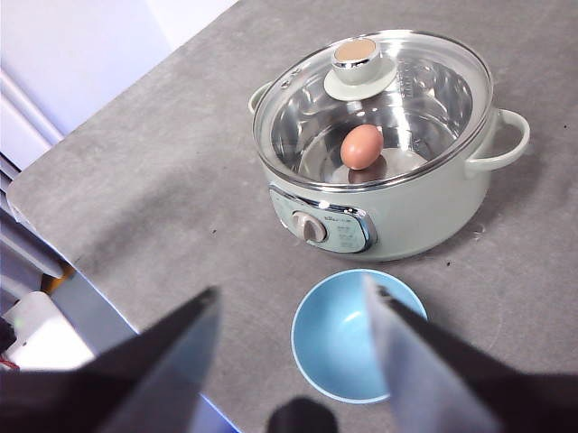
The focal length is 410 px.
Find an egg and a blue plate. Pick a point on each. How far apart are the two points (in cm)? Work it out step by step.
Egg: at (362, 144), depth ≈ 45.1 cm
Blue plate: at (331, 345), depth ≈ 39.6 cm
Difference across the image ≈ 20.8 cm
Depth difference = 45.1 - 39.6 = 5.5 cm
Distance = sqrt(difference across the image^2 + depth difference^2) = sqrt(20.8^2 + 5.5^2) = 21.5 cm
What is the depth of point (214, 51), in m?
0.885
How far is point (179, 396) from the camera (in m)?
0.095
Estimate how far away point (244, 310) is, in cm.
46.3
